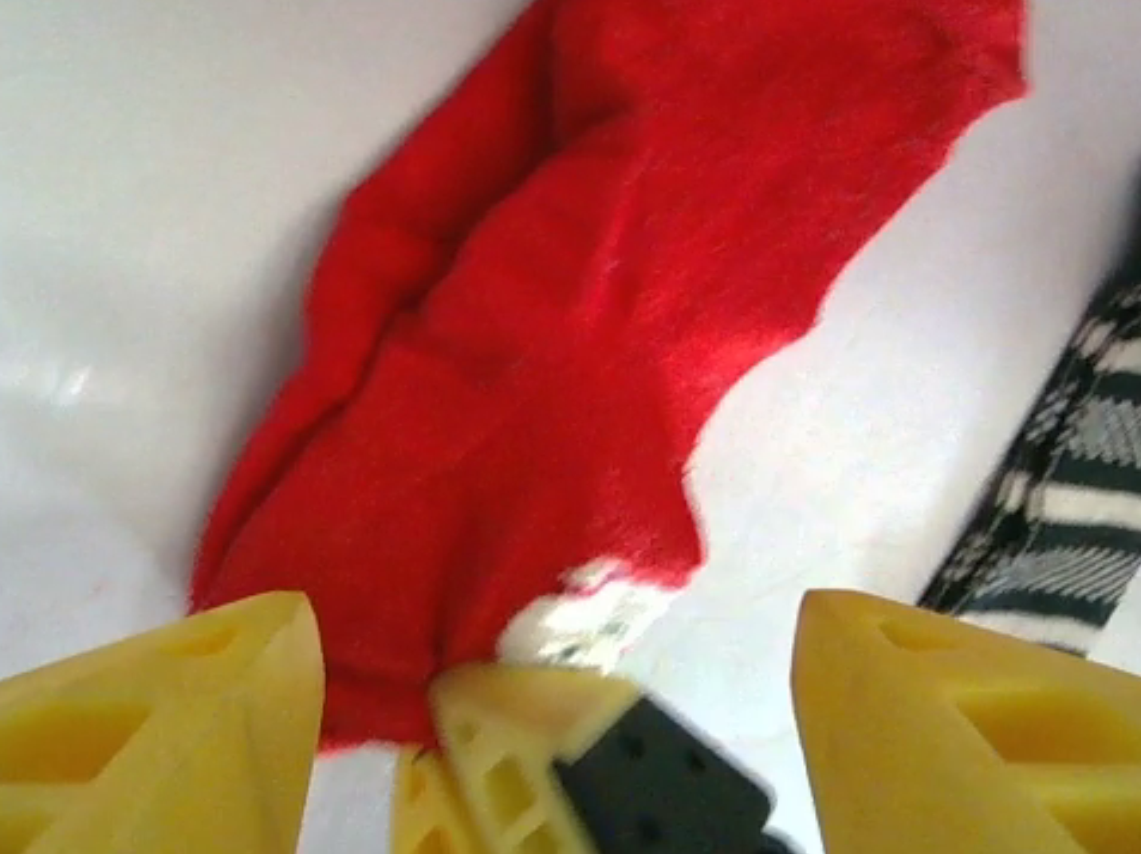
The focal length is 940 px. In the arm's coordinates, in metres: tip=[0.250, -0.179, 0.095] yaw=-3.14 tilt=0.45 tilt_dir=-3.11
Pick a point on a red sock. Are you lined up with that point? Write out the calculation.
Red sock: pixel (659, 266)
Going straight down, the gripper lands at: (355, 330)
Offset right in the image ≈ 0.054 m
Offset up in the image ≈ 0.003 m
Image right, in the arm's axes = (cos(yaw), sin(yaw)) = (cos(-3.14), sin(-3.14)) = (-1.000, -0.002)
Image up, in the arm's axes = (-sin(yaw), cos(yaw)) = (0.002, -1.000)
Move = offset right · image right + offset up · image up = 0.054 · (-1.000, -0.002) + 0.003 · (0.002, -1.000) = (-0.054, -0.003) m
Target = tip + move = (0.250, -0.179) + (-0.054, -0.003) = (0.196, -0.182) m
Distance to move = √((-0.054)² + (-0.003)²) = 0.054 m
Lined up (within 0.02 m)? 0.054 ≥ 0.02, so no
